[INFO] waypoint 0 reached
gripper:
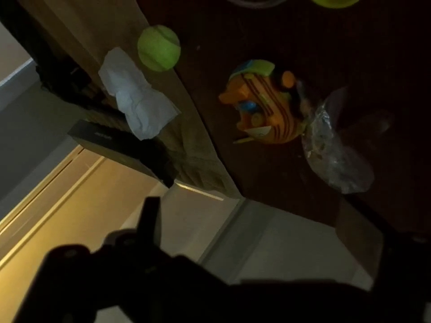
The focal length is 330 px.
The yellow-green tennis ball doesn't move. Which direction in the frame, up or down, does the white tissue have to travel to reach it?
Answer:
Up
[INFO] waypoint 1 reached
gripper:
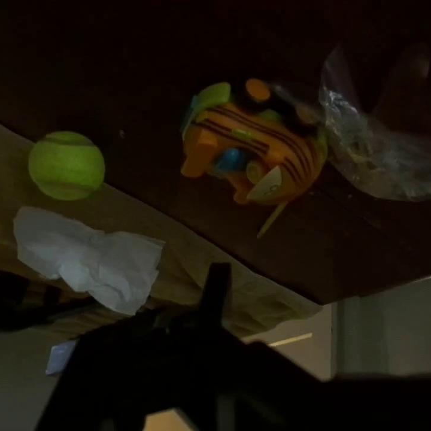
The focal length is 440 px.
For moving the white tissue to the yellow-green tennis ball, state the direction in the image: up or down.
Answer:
Up
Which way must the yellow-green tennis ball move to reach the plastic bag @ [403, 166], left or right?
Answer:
Right
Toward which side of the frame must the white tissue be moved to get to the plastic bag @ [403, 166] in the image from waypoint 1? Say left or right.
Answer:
Right
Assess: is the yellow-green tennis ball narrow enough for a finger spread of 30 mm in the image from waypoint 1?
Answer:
No
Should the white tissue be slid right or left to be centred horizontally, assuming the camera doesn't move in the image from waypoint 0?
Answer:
Right
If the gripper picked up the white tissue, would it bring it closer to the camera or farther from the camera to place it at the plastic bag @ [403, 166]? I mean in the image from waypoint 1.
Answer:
Closer
